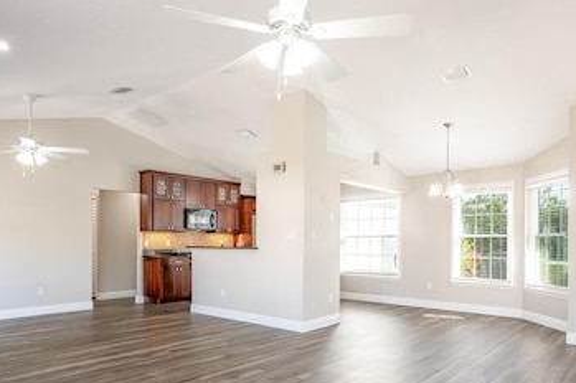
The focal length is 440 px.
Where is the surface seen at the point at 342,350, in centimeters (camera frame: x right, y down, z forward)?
(59, 171, 455)

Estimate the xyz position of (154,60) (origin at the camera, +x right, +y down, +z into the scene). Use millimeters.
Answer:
(-1296, -1248, 4574)

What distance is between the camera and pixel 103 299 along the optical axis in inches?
348

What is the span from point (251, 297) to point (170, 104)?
320 cm

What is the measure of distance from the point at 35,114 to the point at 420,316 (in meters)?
6.48

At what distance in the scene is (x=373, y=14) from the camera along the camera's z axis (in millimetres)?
3724

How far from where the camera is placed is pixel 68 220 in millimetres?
7487

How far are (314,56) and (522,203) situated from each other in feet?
17.5

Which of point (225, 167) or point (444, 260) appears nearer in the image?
point (444, 260)

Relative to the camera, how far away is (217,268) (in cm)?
684

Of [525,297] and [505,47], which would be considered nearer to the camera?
[505,47]

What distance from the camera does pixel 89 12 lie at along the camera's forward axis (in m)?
3.35

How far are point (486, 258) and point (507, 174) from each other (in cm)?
138

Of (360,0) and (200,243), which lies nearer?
(360,0)

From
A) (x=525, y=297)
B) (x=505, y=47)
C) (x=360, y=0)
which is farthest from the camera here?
(x=525, y=297)

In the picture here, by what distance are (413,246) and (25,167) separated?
6.49m

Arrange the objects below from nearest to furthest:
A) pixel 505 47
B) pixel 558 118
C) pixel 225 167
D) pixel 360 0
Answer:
pixel 360 0, pixel 505 47, pixel 558 118, pixel 225 167

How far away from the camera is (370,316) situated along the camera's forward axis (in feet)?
22.0

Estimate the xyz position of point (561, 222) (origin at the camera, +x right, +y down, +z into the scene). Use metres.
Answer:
(3.76, 0.44, 5.95)

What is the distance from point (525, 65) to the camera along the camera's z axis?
4.37 meters

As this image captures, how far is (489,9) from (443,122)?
2403 millimetres

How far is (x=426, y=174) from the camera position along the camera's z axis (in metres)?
7.86

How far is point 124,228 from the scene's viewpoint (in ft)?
30.7
